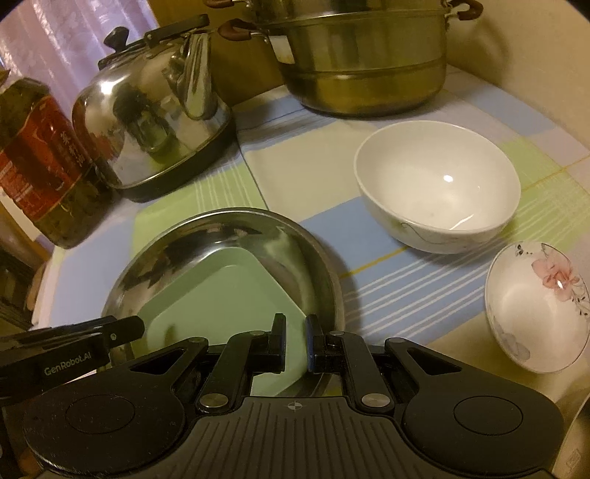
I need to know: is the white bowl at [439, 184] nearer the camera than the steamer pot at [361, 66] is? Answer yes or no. yes
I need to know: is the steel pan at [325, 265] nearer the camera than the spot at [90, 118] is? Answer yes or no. yes
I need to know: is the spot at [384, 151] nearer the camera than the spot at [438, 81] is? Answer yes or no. yes
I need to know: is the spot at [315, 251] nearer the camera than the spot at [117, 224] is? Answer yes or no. yes
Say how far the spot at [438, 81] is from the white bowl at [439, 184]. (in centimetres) Straight line: 20.8 cm.
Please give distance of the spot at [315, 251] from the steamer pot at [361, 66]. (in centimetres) Looks like 23.0 cm.
